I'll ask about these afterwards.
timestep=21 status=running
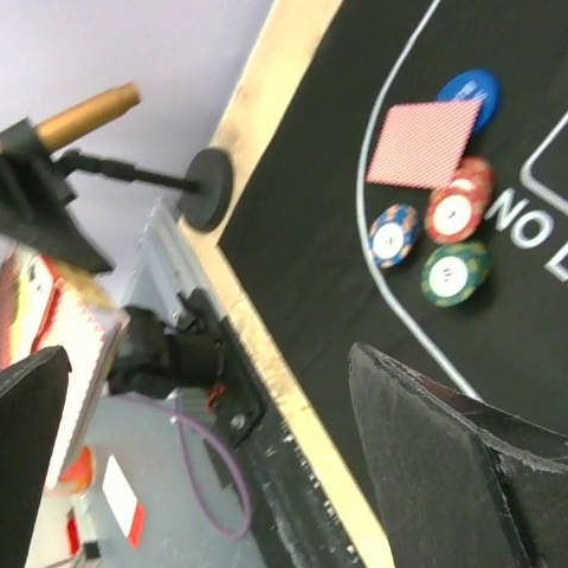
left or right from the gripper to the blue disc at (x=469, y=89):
Right.
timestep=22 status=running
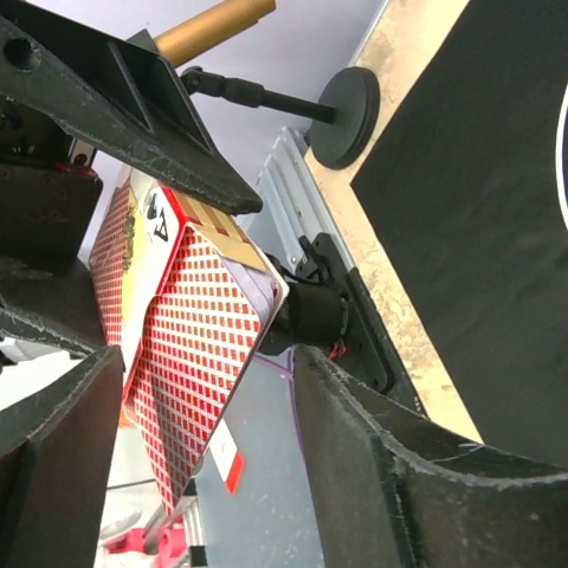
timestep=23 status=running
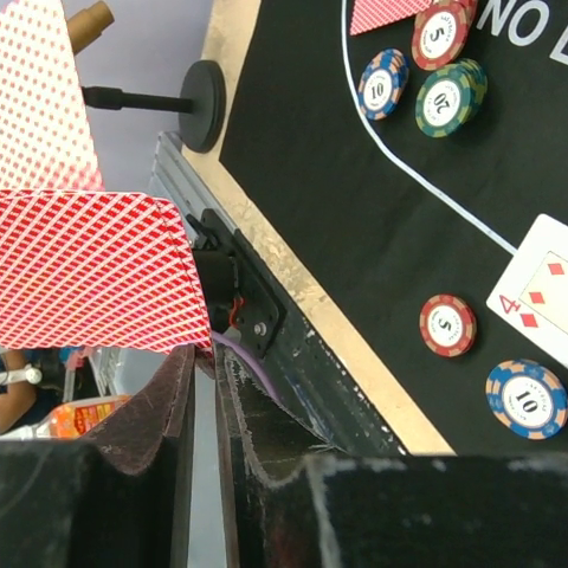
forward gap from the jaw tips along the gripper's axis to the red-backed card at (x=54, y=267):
1.5 cm.
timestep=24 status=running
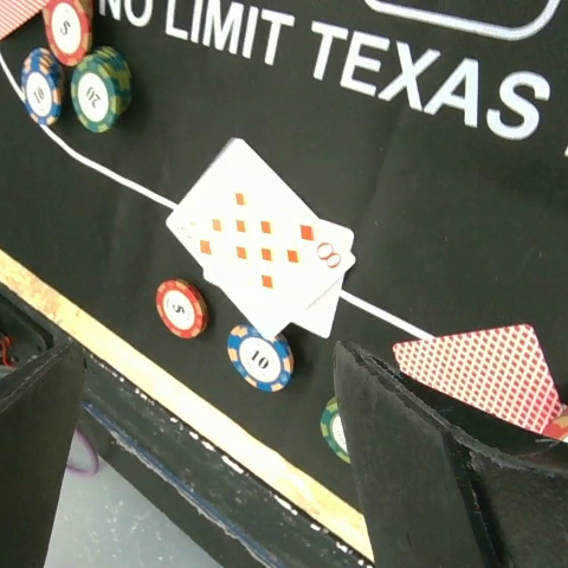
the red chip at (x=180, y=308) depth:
33.0 cm.
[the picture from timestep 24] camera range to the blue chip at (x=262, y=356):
29.1 cm.
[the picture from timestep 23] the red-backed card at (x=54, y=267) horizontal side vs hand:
Left.
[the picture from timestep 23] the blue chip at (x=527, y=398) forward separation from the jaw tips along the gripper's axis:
6.5 cm.
